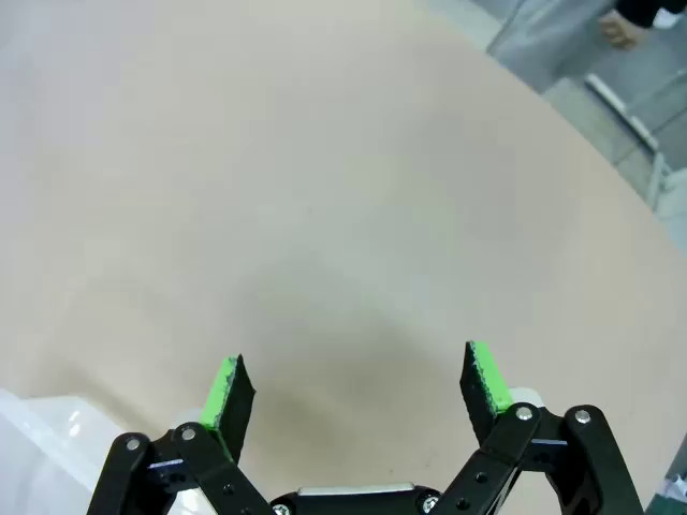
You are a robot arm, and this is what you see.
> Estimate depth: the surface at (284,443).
Estimated at 23.1 cm.
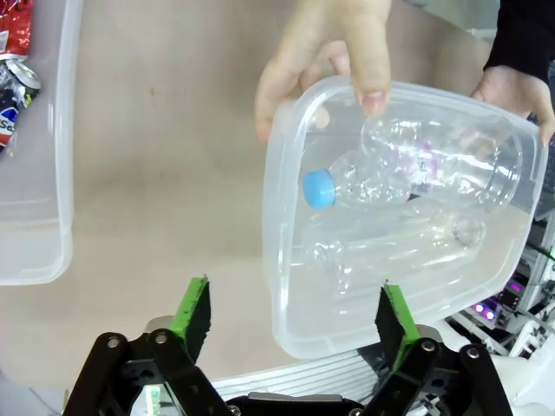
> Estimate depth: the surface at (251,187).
Estimated at 37.6 cm.
